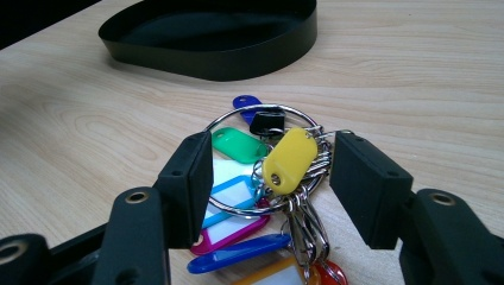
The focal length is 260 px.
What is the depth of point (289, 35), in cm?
22.0
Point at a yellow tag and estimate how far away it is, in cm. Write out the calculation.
Pixel: (289, 159)
Opposite edges: (275, 148), (305, 173)
Span in pixels = √((305 - 275)² + (173 - 148)²) = 39 px
True span ≈ 2.1 cm
Distance from the camera = focal length × true span / span in pixels = 260 × 2.1 / 39 = 14.0 cm
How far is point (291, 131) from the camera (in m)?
0.15
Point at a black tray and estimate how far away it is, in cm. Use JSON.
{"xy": [221, 39], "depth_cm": 30.8}
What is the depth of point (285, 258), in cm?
11.8
